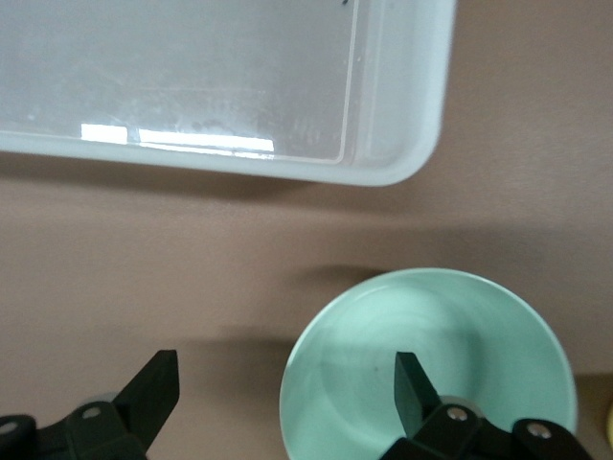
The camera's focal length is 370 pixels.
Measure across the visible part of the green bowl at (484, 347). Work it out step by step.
Physical size ≈ 12.2 cm
Edge pixels: (283, 380), (557, 340)
Size in the image = √((557 − 283)² + (380 − 340)²) = 277 px
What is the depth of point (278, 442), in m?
0.200
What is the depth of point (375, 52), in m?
0.180
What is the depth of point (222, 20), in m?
0.183
